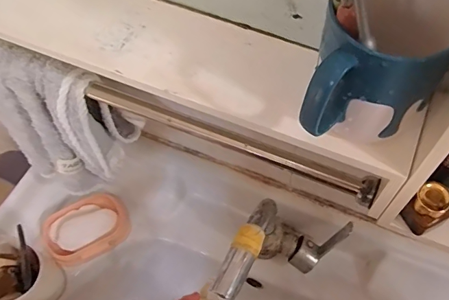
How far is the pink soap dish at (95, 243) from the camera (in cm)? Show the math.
Endpoints: (45, 248), (126, 208)
Physical size ~ 14.6 cm
Size in the image = sqrt((126 - 45)**2 + (248 - 208)**2) = 90 px
Focal length ~ 410 px
Depth = focal length * physical size / size in the image = 410 * 14.6 / 90 = 66.5 cm
